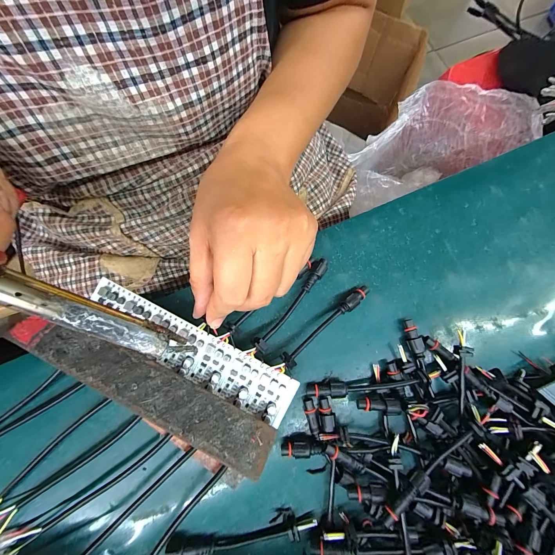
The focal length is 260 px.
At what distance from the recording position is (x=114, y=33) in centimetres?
14.7

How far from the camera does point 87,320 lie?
0.450 feet

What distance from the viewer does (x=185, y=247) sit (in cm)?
31.2

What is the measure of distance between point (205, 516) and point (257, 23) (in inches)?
13.95

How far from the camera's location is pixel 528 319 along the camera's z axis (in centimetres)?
23.7

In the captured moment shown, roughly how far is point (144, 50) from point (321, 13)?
0.501 ft

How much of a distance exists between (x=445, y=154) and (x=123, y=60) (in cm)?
62.8

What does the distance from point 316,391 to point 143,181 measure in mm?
236

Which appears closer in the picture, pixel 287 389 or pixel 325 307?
pixel 287 389

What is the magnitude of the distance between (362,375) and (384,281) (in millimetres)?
85

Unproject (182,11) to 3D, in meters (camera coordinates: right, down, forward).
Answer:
(-0.052, -0.147, 0.146)

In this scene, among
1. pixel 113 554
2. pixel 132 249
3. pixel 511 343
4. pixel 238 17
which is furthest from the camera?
pixel 132 249

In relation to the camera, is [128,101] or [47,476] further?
[47,476]

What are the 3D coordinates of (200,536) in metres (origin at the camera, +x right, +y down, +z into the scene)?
(-0.057, 0.194, 0.198)

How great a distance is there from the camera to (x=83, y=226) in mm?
263

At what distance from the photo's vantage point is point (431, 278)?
0.794 feet

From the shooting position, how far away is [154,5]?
0.139m

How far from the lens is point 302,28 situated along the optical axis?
215 mm

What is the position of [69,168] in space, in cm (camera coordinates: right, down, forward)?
(-15.6, -8.2, 20.0)

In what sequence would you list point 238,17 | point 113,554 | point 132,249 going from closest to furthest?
point 238,17
point 113,554
point 132,249

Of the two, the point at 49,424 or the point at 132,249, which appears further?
the point at 132,249

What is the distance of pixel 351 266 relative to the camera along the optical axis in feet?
0.793

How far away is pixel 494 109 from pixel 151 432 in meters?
0.690
